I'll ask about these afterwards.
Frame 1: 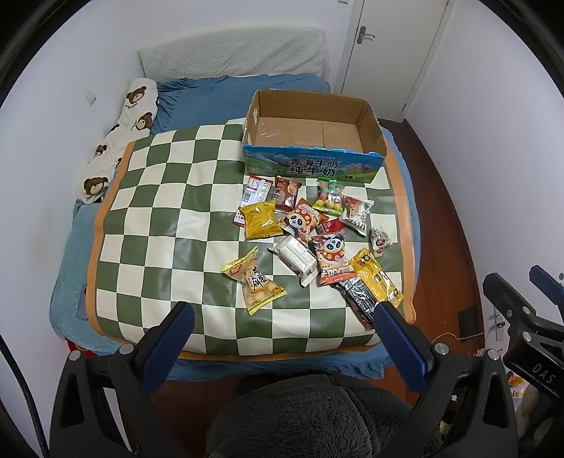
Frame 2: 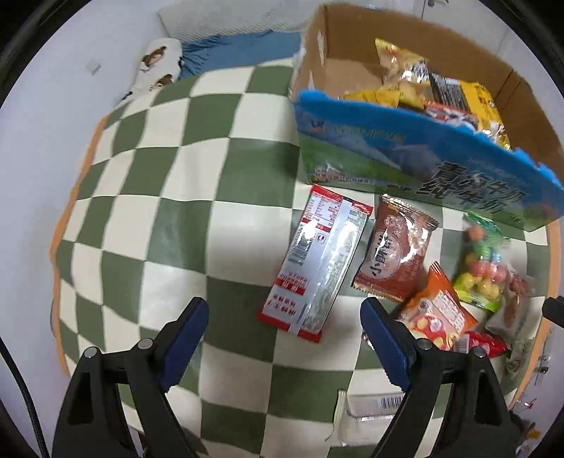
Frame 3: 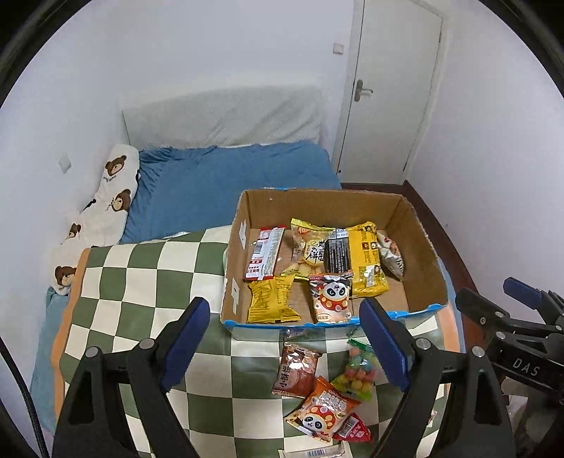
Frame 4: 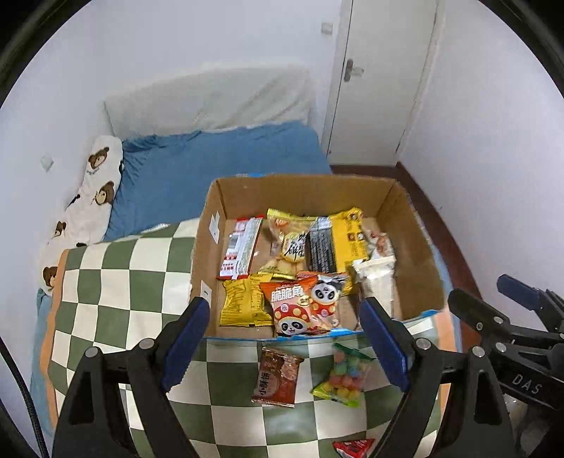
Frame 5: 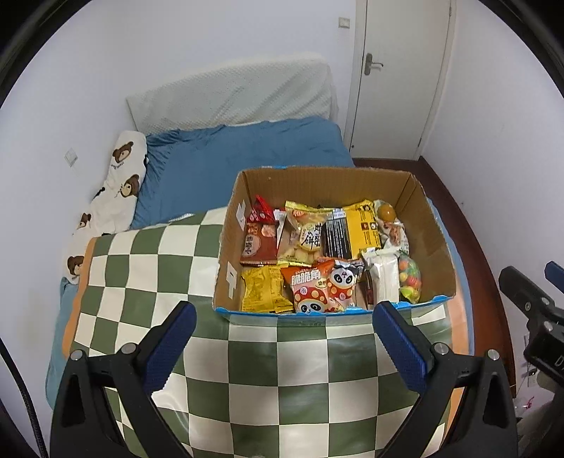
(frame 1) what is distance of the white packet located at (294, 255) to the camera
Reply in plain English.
The depth is 0.34 m.
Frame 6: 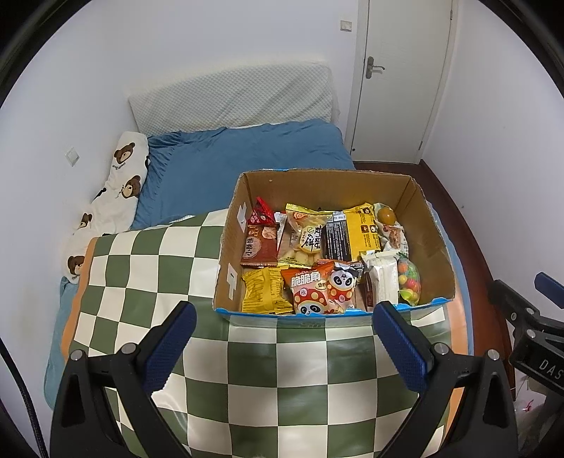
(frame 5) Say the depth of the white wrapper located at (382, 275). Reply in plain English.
That's 0.30 m.
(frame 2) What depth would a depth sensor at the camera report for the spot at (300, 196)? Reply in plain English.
The depth is 0.18 m.
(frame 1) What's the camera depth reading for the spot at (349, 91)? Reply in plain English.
The depth is 1.36 m.
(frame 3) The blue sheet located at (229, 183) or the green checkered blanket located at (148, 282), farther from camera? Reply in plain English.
The blue sheet lies farther out.
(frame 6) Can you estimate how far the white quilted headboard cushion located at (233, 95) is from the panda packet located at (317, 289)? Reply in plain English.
~1.46 m
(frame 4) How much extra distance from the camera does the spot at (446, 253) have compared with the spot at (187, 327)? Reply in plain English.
Estimated 1.26 m.
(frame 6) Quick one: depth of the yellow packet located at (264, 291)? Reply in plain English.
Estimated at 0.32 m.
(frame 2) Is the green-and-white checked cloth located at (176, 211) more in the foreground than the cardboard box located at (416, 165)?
no
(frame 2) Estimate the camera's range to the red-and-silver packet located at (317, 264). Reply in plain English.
Its depth is about 0.17 m.
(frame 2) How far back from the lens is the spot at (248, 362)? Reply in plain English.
Roughly 0.16 m from the viewpoint.
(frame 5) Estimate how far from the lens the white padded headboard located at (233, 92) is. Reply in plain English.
Around 1.20 m.
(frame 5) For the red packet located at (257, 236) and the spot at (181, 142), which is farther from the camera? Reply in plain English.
The spot at (181, 142) sits farther back.
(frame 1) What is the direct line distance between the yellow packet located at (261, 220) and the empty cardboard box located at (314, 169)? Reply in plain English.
It comes to 0.14 m.
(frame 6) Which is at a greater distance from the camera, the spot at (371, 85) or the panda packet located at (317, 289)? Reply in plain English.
That would be the spot at (371, 85).
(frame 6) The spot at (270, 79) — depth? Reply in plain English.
Around 1.16 m.
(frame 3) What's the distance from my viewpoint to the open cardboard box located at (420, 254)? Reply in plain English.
I'd estimate 0.34 m.
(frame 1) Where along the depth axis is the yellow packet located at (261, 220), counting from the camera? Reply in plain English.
The camera is 0.36 m from the yellow packet located at (261, 220).
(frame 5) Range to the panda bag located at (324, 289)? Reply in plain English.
Roughly 0.28 m.
